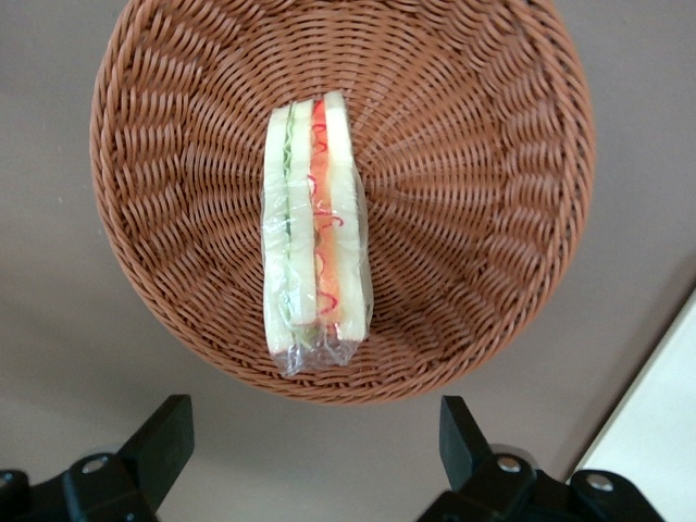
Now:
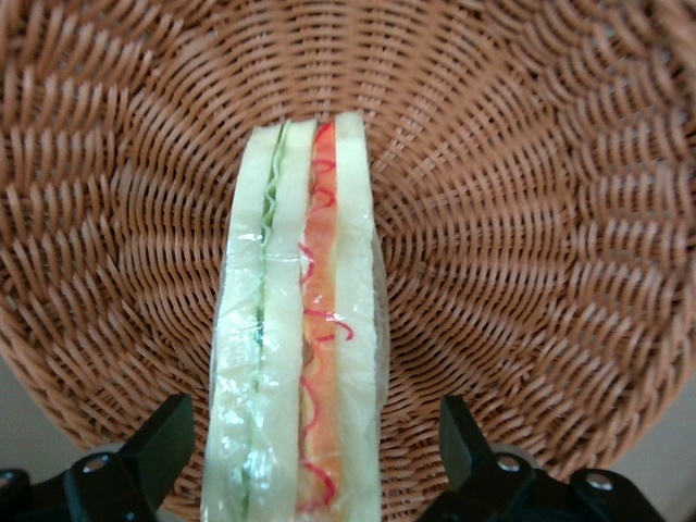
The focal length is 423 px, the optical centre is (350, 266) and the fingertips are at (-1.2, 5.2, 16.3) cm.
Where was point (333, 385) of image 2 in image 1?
[333, 248]
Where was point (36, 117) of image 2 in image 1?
[137, 119]
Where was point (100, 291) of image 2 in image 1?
[180, 235]
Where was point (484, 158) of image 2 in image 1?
[429, 112]
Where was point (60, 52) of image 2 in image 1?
[149, 76]
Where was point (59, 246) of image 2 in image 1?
[153, 204]
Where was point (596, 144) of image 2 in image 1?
[504, 93]
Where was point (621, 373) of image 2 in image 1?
[537, 250]
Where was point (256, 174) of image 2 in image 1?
[277, 138]
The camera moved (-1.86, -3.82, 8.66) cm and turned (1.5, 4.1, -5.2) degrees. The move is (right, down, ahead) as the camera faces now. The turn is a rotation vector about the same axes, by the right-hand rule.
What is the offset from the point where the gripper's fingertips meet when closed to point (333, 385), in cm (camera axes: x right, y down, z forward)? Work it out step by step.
Same point in image 1: (333, 248)
Lens distortion: small
Corrected for the turn = (333, 248) rotated by (-1.5, -4.1, 5.2) degrees = (304, 256)
Parallax in y = 256 - 385 = -129 px
Pixels from centre = 256 - 266 = -10 px
Depth = (focal length * move down - pixels from centre * move ahead) / parallax = (423 * (-3.82) - (-10) * 8.66) / (-129) = (-1615.86 - (-86.6)) / (-129) = -1529.26 / (-129) = 11.9 cm
Right of the camera = (x - centre x) * depth / focal length = (333 - 350) * 11.9 / 423 = -0.5 cm
Down from the camera = (y - centre y) * depth / focal length = (385 - 266) * 11.9 / 423 = 3.3 cm
Offset = (right, down, depth) - fingertips = (-0.5, 3.3, 11.9) - (-1.2, 5.2, 16.3) = (0.7, -1.9, -4.4) cm
Between the fingers? no
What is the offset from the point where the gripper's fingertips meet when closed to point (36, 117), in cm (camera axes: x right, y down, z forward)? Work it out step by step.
Same point in image 1: (137, 119)
Lens distortion: small
Corrected for the turn = (137, 119) rotated by (-1.5, -4.1, 5.2) degrees = (114, 105)
Parallax in x = 114 - 36 = 78 px
Pixels from centre = 114 - 350 = -236 px
Depth = (focal length * move right - pixels from centre * move ahead) / parallax = (423 * (-1.86) - (-236) * 8.66) / 78 = (-786.78 - (-2043.76)) / 78 = 1256.98 / 78 = 16.1 cm
Right of the camera = (x - centre x) * depth / focal length = (36 - 350) * 16.1 / 423 = -12.0 cm
Down from the camera = (y - centre y) * depth / focal length = (117 - 266) * 16.1 / 423 = -5.7 cm
Offset = (right, down, depth) - fingertips = (-12.0, -5.7, 16.1) - (-1.2, 5.2, 16.3) = (-10.8, -10.9, -0.2) cm
Between the fingers? no
